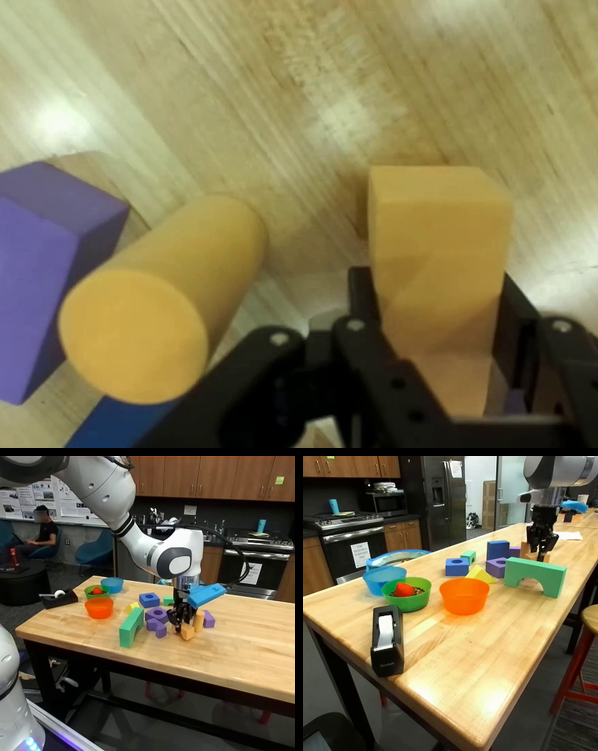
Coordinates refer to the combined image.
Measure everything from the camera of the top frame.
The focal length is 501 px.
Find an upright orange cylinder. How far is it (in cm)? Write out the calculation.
Pixel: (137, 334)
Edges: (131, 243), (213, 352)
Size in the image = sqrt((213 - 131)^2 + (352 - 243)^2) = 136 px
True size ≈ 3.7 cm
Depth = focal length * true size / size in the image = 501 * 3.7 / 136 = 13.6 cm
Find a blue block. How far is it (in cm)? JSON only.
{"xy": [100, 443], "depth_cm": 17.6}
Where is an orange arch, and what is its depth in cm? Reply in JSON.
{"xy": [440, 226], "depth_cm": 13.8}
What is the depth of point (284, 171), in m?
0.188
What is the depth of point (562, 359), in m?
0.107
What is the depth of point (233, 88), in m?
0.179
